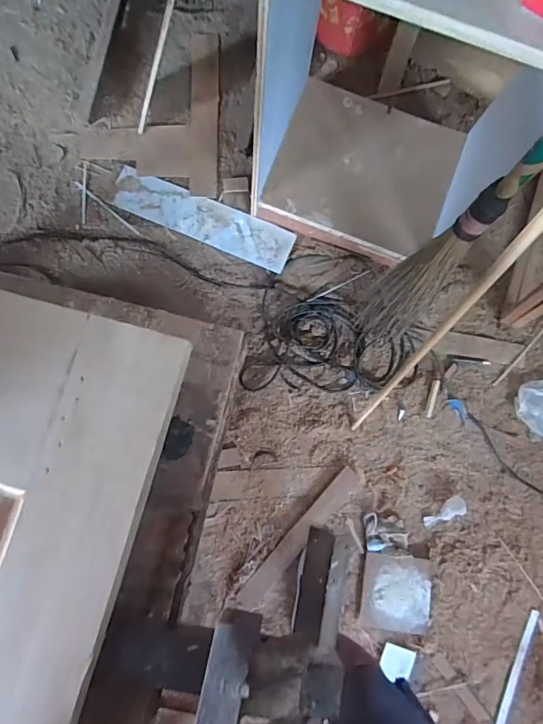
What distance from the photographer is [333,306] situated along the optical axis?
1.417m

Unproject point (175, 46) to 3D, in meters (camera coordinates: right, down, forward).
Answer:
(-0.346, -1.140, 1.578)

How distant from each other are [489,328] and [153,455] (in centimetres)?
133.5

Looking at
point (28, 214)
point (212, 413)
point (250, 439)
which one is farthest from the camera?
point (28, 214)

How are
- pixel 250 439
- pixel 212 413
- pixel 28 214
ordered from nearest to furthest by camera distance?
pixel 212 413
pixel 250 439
pixel 28 214

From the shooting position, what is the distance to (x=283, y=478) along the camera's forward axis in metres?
1.304

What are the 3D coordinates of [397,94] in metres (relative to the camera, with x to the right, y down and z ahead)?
(0.447, -0.950, 1.547)

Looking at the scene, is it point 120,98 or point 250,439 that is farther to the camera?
point 120,98

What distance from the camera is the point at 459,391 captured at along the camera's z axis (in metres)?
1.379

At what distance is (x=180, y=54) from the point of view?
1573mm

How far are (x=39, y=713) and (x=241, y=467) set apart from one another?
0.923 m

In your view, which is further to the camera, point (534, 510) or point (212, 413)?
point (534, 510)

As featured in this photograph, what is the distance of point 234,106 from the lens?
1512 millimetres

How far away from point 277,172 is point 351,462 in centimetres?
95.3

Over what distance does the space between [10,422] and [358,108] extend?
4.807ft

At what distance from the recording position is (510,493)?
133.7 cm

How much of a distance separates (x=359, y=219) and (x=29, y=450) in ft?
3.987

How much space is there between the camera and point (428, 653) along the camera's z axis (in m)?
1.258

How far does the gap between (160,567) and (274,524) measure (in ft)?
2.705

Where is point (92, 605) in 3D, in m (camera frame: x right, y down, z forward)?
(-0.167, 0.228, 0.408)

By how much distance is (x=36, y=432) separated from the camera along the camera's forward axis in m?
0.440

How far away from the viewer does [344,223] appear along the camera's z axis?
1404 mm

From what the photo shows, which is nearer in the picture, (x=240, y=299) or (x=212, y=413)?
(x=212, y=413)
